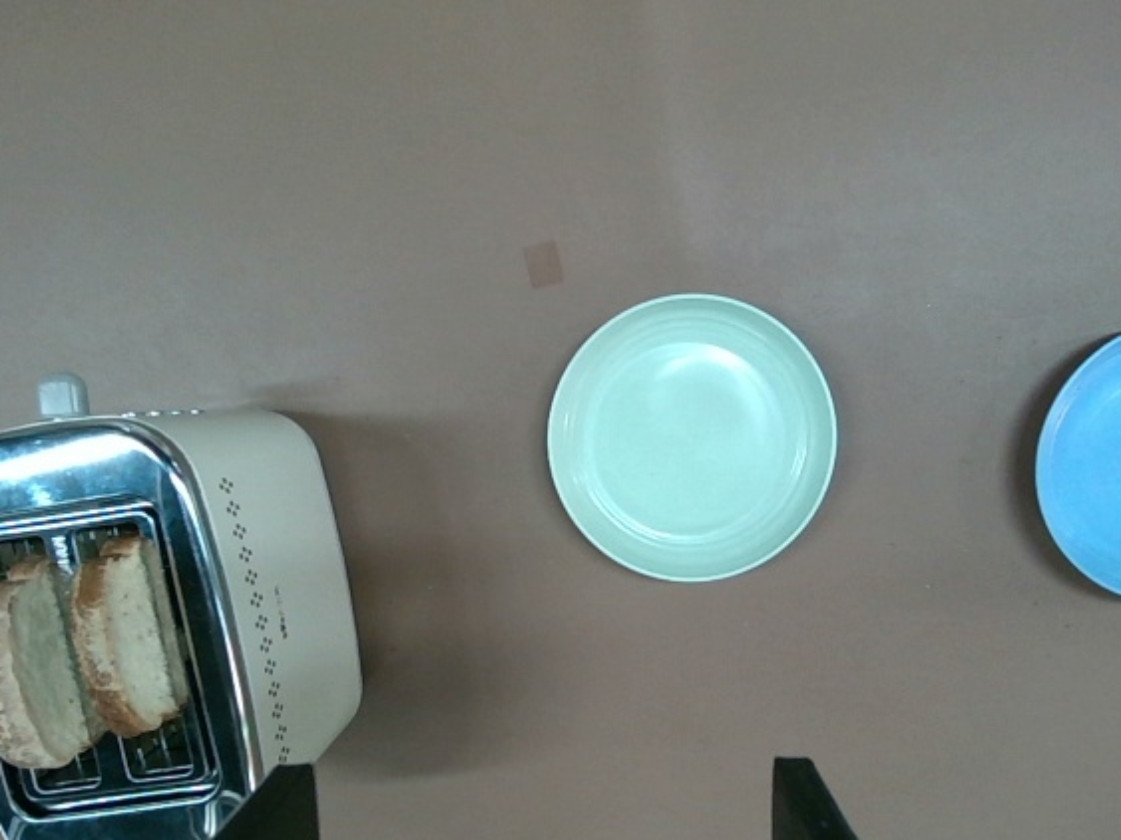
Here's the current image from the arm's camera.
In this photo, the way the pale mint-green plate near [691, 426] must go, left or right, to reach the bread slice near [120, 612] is left.
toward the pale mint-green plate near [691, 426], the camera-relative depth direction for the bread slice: farther
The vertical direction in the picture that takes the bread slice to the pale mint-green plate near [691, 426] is up.
